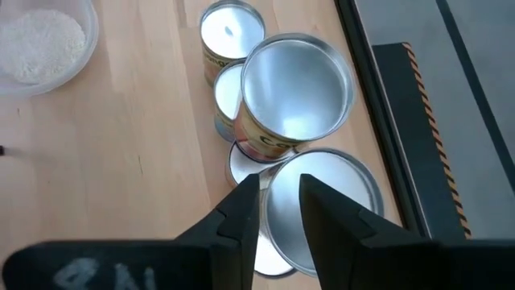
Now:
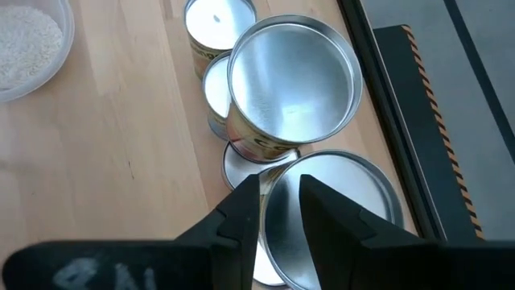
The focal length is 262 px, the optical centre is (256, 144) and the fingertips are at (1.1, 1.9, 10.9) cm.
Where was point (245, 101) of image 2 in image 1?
[253, 103]
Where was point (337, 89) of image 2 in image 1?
[333, 97]
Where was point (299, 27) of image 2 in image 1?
[303, 44]
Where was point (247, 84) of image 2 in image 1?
[254, 90]
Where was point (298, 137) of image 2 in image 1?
[297, 135]
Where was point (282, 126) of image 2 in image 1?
[284, 126]
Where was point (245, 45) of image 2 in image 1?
[255, 56]
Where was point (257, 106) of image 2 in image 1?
[263, 109]
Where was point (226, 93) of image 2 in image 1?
[237, 95]
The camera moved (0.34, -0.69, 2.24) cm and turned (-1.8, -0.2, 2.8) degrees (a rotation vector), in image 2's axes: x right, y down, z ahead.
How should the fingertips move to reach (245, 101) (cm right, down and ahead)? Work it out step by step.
In image 1: (253, 103)
Lens distortion: small
Without the rotation = (253, 103) rotated by (1.8, 0.2, -2.8) degrees = (252, 95)
Disparity in x = 252 − 245 = 7 px, too small to triangulate
Estimated depth ≈ 12.0 cm
Right of the camera = (x − centre x) × depth / focal length = (245 − 256) × 12.0 / 262 = -0.5 cm
Down from the camera = (y − centre y) × depth / focal length = (101 − 144) × 12.0 / 262 = -2.0 cm
From the fingertips = (right, down, depth) − fingertips = (-0.5, -2.0, 12.0) − (1.1, 1.9, 10.9) = (-1.6, -3.9, 1.1) cm
If I closed now, would that point be between the fingertips? no
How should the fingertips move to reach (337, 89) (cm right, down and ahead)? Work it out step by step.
In image 1: (333, 97)
Lens distortion: small
Without the rotation = (333, 97) rotated by (1.8, 0.2, -2.8) degrees = (332, 85)
Disparity in x = 332 − 337 = -5 px, too small to triangulate
Estimated depth ≈ 12.6 cm
Right of the camera = (x − centre x) × depth / focal length = (337 − 256) × 12.6 / 262 = 3.9 cm
Down from the camera = (y − centre y) × depth / focal length = (89 − 144) × 12.6 / 262 = -2.6 cm
From the fingertips = (right, down, depth) − fingertips = (3.9, -2.6, 12.6) − (1.1, 1.9, 10.9) = (2.8, -4.5, 1.7) cm
If I closed now, would that point be between the fingertips? no
